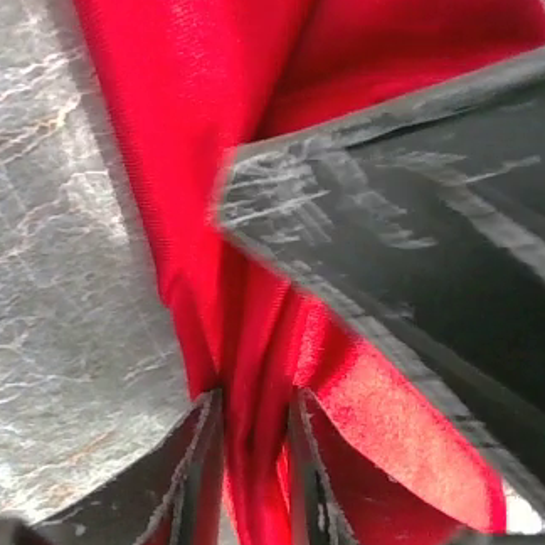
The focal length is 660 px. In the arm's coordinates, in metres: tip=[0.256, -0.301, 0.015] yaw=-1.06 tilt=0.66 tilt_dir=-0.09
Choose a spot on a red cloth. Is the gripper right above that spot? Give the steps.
Red cloth: pixel (234, 31)
Going straight down, the gripper lands at: (253, 406)
Offset right in the picture ~ -0.004 m
Offset up in the picture ~ 0.078 m
Picture right, in the arm's axes = (cos(yaw), sin(yaw)) = (cos(-1.06), sin(-1.06)) = (0.489, -0.872)
Picture up, in the arm's axes = (-sin(yaw), cos(yaw)) = (0.872, 0.489)
Move = offset right * picture right + offset up * picture up = -0.004 * (0.489, -0.872) + 0.078 * (0.872, 0.489) = (0.066, 0.042) m
Goal = tip + move = (0.256, -0.301) + (0.066, 0.042) = (0.322, -0.259) m
Distance to move = sqrt(0.066**2 + 0.042**2) = 0.078 m
Lined up (within 0.02 m)? 0.078 >= 0.02, so no
